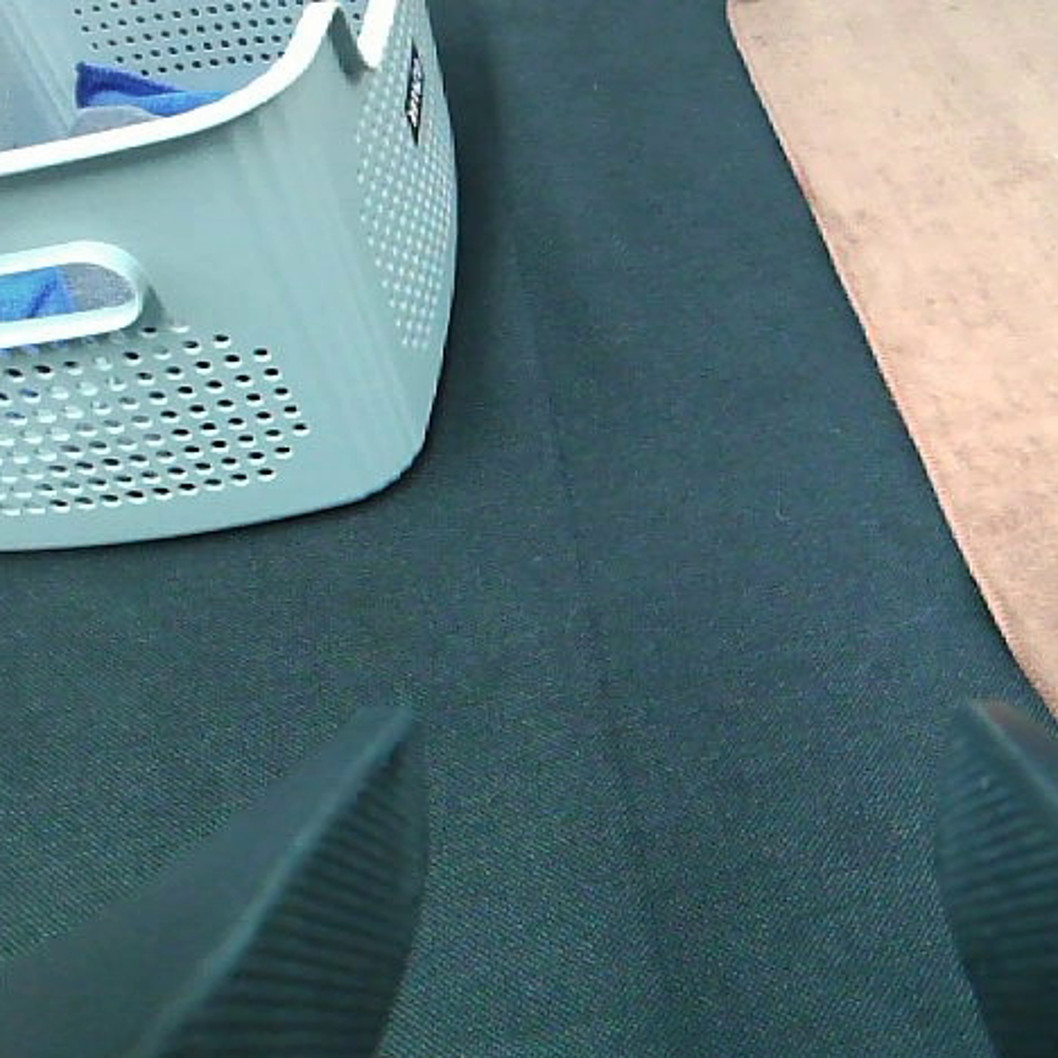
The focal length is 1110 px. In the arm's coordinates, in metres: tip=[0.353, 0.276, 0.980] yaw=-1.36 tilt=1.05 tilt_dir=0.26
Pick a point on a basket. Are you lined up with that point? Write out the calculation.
Basket: at (272, 224)
Spot straight below the gripper: below the image
Offset right in the image ≈ -0.141 m
Offset up in the image ≈ 0.250 m
Image right, in the arm's axes = (cos(yaw), sin(yaw)) = (cos(-1.36), sin(-1.36)) = (0.209, -0.978)
Image up, in the arm's axes = (-sin(yaw), cos(yaw)) = (0.978, 0.209)
Move = offset right * image right + offset up * image up = -0.141 * (0.209, -0.978) + 0.250 * (0.978, 0.209) = (0.215, 0.190) m
Goal = tip + move = (0.353, 0.276) + (0.215, 0.190) = (0.568, 0.466) m
Distance to move = sqrt(0.215^2 + 0.190^2) = 0.287 m
Lined up (within 0.02 m)? 0.287 >= 0.02, so no
